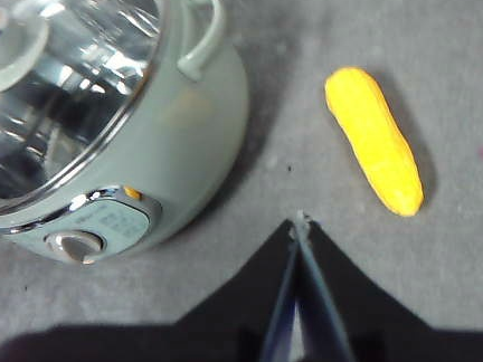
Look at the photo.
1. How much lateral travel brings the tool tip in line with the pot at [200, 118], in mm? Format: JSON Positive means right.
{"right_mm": -80}
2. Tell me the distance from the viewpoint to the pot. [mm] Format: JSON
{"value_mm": 392}
